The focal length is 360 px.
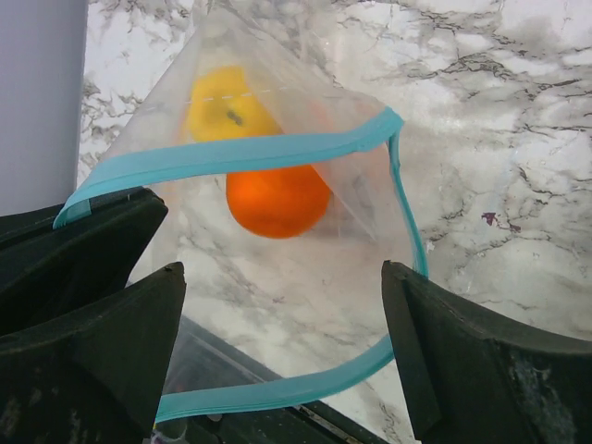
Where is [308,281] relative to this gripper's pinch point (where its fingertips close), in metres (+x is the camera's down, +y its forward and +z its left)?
(0.033, 0.184, -0.015)

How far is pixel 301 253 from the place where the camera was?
333 mm

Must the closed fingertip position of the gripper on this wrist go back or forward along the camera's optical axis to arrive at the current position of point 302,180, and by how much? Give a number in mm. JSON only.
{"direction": "forward", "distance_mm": 86}

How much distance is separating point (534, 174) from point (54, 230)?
0.262 m

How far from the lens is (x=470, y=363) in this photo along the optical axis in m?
0.074

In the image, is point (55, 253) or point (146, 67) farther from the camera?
point (146, 67)

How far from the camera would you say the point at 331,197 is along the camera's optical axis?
0.311 m

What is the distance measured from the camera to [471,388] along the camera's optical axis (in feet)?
0.242

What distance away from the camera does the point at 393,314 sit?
13.3 cm

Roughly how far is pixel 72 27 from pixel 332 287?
0.510 meters

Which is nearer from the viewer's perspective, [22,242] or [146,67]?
[22,242]

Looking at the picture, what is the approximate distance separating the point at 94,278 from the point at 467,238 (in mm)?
235

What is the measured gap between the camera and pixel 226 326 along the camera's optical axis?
39.4 cm

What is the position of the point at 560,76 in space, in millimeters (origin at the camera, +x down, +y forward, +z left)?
(-92, 222, -162)

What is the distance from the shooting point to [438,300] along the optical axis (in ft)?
0.321

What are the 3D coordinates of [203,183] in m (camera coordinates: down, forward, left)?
(-0.044, 0.387, 0.102)

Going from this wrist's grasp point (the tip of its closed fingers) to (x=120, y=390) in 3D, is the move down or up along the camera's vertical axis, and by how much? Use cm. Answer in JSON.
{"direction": "down", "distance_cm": 2.4}

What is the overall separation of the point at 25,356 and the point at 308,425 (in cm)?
34.4

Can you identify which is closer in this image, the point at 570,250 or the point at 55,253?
the point at 55,253

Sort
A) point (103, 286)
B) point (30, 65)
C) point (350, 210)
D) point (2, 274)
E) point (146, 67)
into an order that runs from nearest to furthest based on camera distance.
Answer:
point (2, 274) → point (103, 286) → point (350, 210) → point (146, 67) → point (30, 65)

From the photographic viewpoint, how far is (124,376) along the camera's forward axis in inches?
3.79

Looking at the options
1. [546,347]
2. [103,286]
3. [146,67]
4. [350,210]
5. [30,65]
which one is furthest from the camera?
[30,65]

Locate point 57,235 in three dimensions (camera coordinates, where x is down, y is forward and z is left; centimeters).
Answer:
(0.3, 10.7, 7.2)

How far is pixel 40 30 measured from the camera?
471 millimetres

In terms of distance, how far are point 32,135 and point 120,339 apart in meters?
0.545

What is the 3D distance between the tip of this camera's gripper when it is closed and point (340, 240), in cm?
16.8

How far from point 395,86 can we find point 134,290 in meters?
0.240
